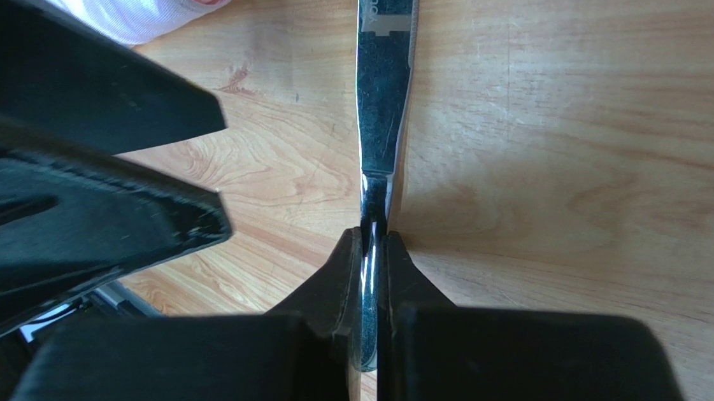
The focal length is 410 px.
**Question:** distance camera the point at (460, 139)
[inches] Just the number.
**Answer:** 4.7

**Question:** distance camera the knife seen at (386, 79)
[inches] Just the number.
**Answer:** 4.9

**Question:** distance camera the point at (207, 18)
[inches] Just the number.
**Answer:** 6.9

